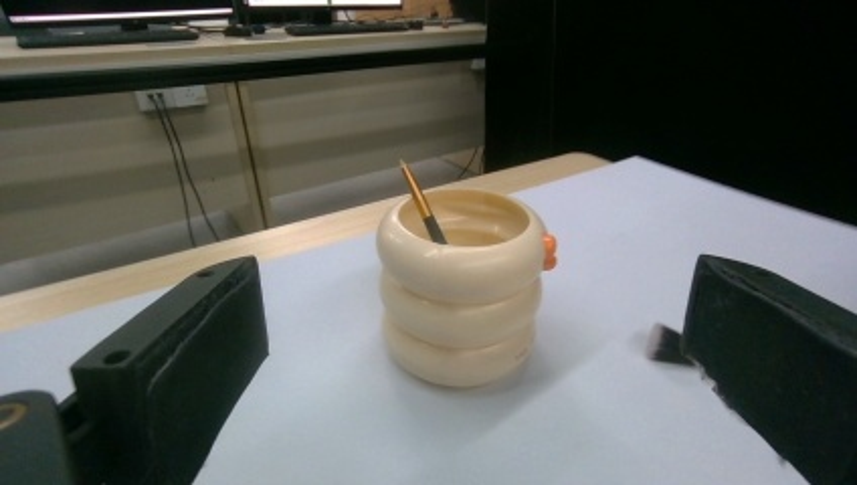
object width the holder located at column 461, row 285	9.2 centimeters
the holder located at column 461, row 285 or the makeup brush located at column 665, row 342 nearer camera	The holder
